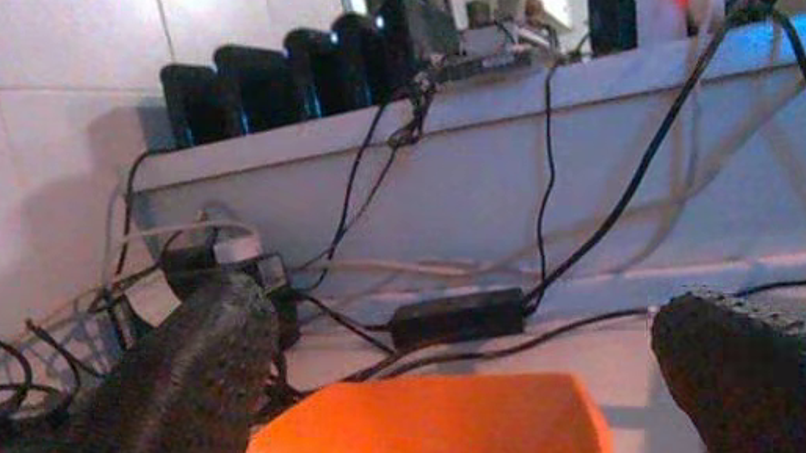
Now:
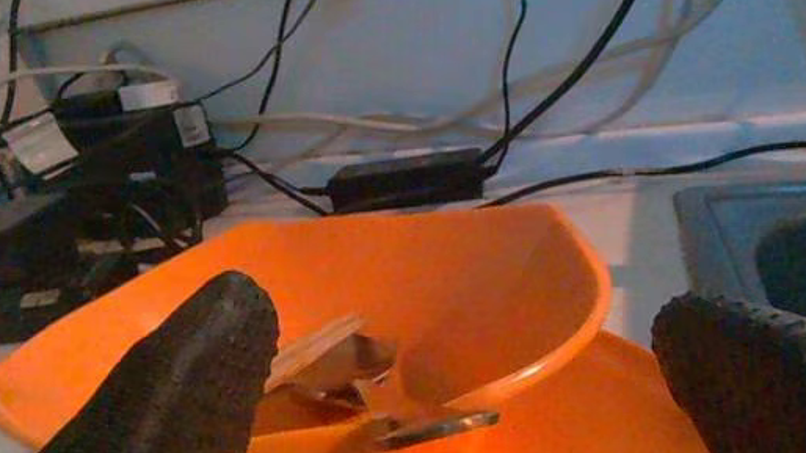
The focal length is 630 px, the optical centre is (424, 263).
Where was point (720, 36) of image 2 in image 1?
[725, 193]
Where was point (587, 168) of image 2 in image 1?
[617, 305]
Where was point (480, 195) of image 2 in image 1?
[522, 331]
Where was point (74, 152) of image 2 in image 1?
[177, 300]
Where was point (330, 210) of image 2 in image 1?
[391, 347]
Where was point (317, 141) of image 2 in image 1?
[378, 282]
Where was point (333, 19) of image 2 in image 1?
[392, 183]
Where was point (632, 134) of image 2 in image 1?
[655, 275]
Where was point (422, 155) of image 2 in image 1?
[470, 294]
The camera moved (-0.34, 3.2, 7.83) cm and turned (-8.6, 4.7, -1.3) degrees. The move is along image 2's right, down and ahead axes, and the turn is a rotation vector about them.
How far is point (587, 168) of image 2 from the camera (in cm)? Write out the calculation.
In image 1: (617, 305)
Lens distortion: small
Corrected for the turn = (617, 305) rotated by (8.6, -4.7, 1.3) degrees = (562, 214)
Disparity in y = 214 - 168 = 46 px
Pixels from centre = 214 - 263 = -49 px
Depth = (focal length * move down - pixels from centre * move ahead) / disparity = (630 * 3.2 - (-49) * 7.83) / 46 = (2016 - (-383.67)) / 46 = 2399.67 / 46 = 52.2 cm
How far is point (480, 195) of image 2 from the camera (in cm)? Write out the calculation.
In image 1: (522, 331)
Lens distortion: small
Corrected for the turn = (522, 331) rotated by (8.6, -4.7, 1.3) degrees = (469, 238)
Disparity in y = 238 - 195 = 43 px
Pixels from centre = 238 - 263 = -25 px
Depth = (focal length * move down - pixels from centre * move ahead) / disparity = (630 * 3.2 - (-25) * 7.83) / 43 = (2016 - (-195.75)) / 43 = 2211.75 / 43 = 51.4 cm
